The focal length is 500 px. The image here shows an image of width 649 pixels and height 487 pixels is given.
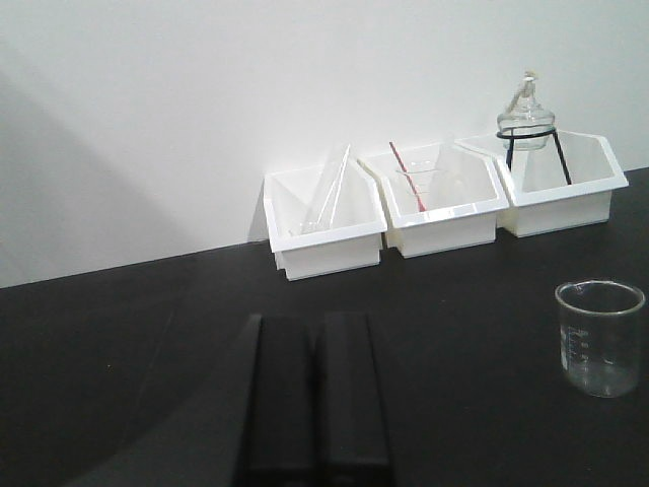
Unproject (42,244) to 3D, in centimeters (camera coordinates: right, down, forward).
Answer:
(-45.3, 3.8, 84.0)

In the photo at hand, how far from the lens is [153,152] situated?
32.10 inches

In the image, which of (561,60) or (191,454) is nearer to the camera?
(191,454)

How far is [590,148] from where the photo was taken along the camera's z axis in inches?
27.69

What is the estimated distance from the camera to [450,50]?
0.826m

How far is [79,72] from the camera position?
77.1 cm

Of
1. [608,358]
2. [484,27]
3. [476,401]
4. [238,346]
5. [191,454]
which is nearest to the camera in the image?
[191,454]

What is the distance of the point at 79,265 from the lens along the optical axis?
0.856 metres

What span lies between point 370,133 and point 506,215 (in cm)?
26.4

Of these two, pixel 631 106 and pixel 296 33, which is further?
pixel 631 106

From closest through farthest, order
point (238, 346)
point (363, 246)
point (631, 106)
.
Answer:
point (238, 346), point (363, 246), point (631, 106)

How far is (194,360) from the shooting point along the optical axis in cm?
52.3

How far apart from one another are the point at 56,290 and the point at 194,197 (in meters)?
0.259

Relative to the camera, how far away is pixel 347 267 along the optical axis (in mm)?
676

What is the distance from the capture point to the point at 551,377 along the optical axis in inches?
15.85

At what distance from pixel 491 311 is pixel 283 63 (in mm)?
501

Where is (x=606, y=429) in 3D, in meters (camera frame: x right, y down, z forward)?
(0.198, 0.141, 0.342)

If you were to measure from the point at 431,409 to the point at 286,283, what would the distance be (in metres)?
0.313

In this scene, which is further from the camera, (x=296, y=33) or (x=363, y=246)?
(x=296, y=33)

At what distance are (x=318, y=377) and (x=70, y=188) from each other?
83.1 centimetres

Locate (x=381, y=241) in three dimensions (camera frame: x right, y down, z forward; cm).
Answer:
(9.0, 2.8, 66.8)

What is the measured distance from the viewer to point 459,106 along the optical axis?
852 millimetres

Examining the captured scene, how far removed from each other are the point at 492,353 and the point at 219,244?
0.535m
